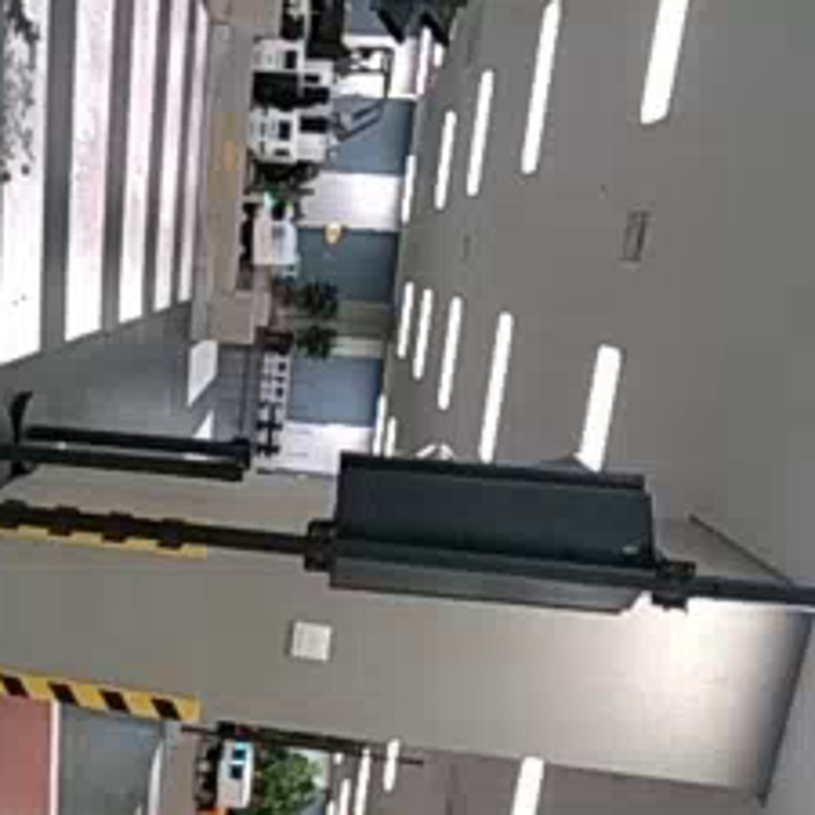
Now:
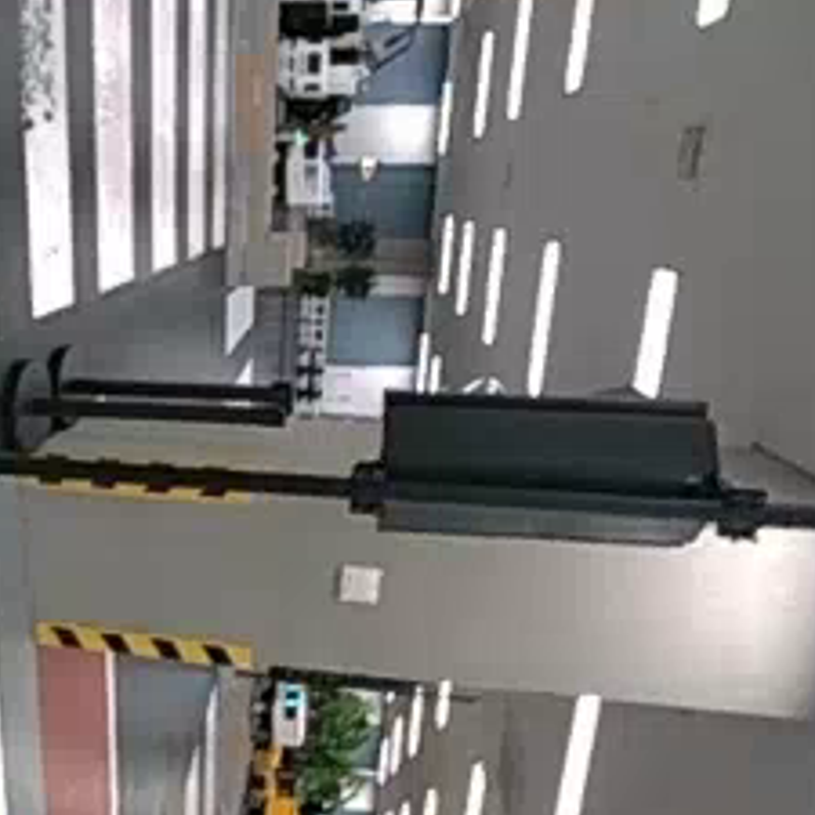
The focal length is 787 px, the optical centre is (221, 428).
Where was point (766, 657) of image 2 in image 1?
[698, 726]
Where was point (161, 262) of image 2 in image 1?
[127, 314]
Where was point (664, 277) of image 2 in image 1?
[608, 354]
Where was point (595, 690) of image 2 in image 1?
[538, 753]
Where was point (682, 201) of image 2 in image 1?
[627, 282]
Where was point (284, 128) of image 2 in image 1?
[253, 190]
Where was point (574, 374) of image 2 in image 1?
[523, 443]
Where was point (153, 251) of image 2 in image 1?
[120, 303]
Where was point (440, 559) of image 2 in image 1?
[389, 619]
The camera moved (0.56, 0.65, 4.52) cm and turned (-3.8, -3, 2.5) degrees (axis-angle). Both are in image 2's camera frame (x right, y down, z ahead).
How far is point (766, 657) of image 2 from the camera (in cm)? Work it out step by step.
In image 1: (698, 726)
Lens distortion: small
With the camera's turn undone = (698, 726) rotated by (3.8, 3, -2.5) degrees = (757, 655)
Shift in x = 757 - 766 = -9 px, too small to triangulate
Depth ≈ 245.5 cm
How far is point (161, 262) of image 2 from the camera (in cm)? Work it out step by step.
In image 1: (127, 314)
Lens distortion: small
With the camera's turn undone = (127, 314) rotated by (3.8, 3, -2.5) degrees = (162, 264)
Shift in y = 264 - 262 = 2 px, too small to triangulate
Depth ≈ 445.2 cm
